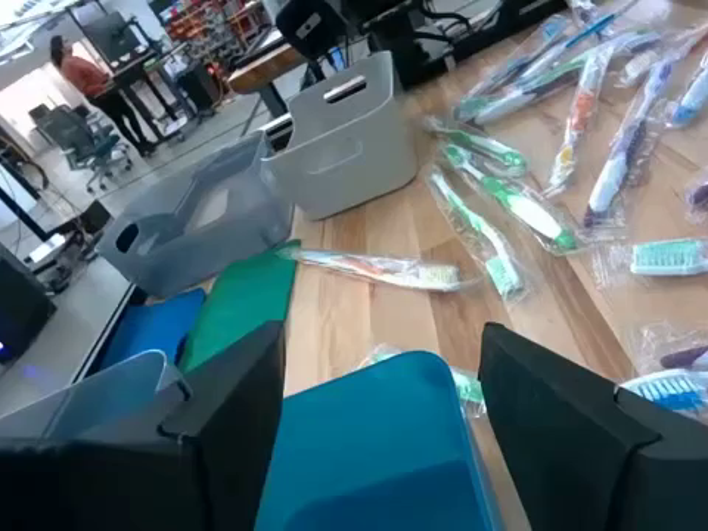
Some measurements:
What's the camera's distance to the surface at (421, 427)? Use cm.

21.4 cm.

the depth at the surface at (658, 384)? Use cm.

20.3 cm.

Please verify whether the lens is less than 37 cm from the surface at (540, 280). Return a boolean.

True

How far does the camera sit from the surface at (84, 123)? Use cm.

445.7 cm.

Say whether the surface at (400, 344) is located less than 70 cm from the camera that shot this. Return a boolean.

True

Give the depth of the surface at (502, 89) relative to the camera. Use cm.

53.5 cm.

